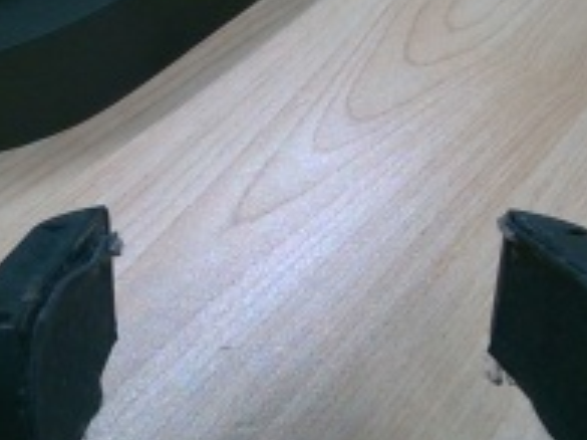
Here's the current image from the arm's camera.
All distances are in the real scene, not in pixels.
The spot at pixel [263, 110] and the spot at pixel [230, 25] are 4.0 cm apart.
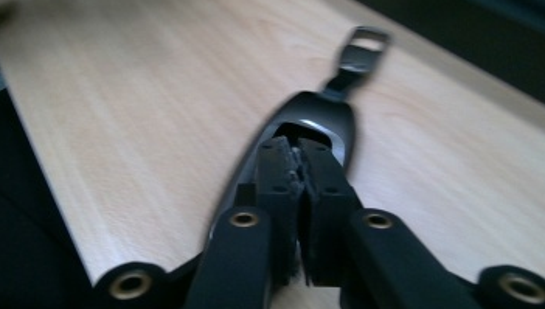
The spot at pixel [451, 256] and the spot at pixel [165, 129] are 12.8 cm apart.
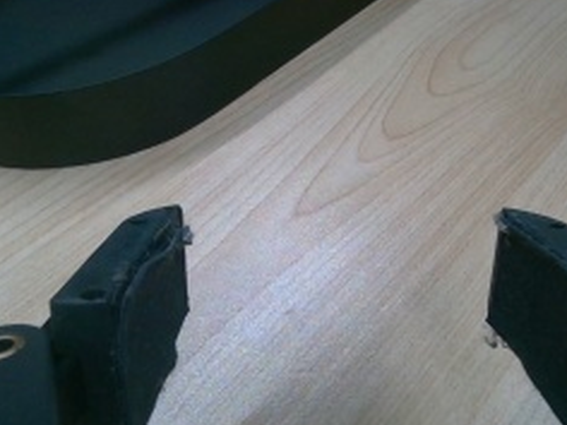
The spot at pixel [255, 92] and the spot at pixel [436, 421] are 13.0 cm apart.
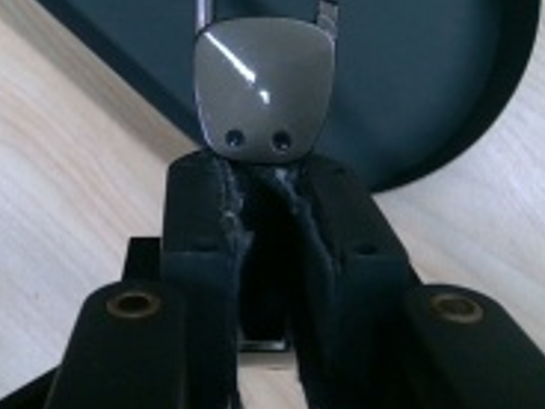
The spot at pixel [294, 4] and the spot at pixel [39, 170] are 12.4 cm apart.
